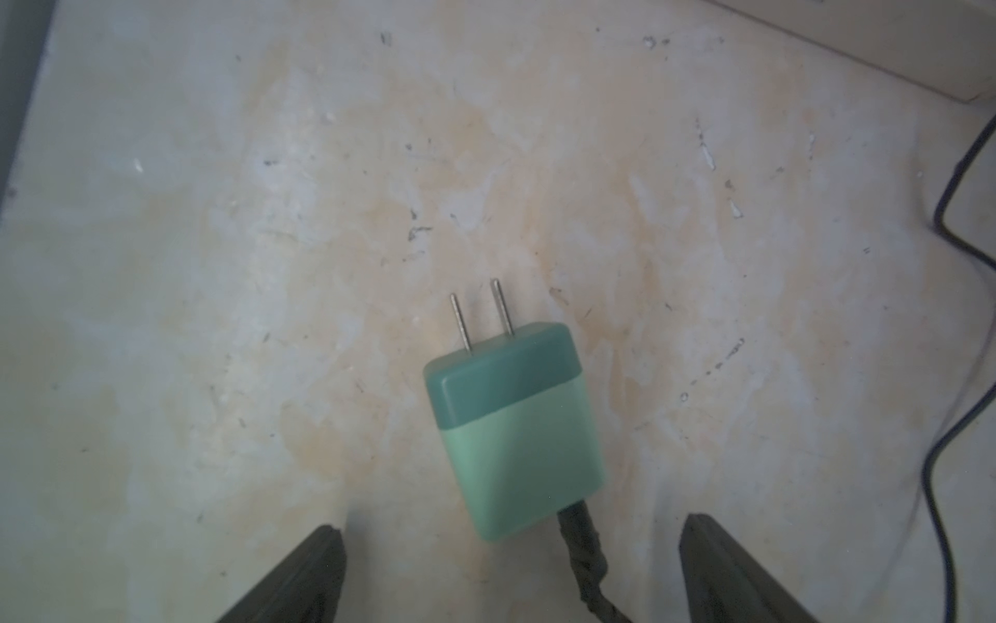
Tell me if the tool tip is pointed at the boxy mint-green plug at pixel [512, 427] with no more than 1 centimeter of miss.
Nope.
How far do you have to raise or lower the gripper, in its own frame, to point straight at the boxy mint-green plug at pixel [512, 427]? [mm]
Up: 30 millimeters.
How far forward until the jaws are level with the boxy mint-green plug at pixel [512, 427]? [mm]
Roughly 5 millimeters.
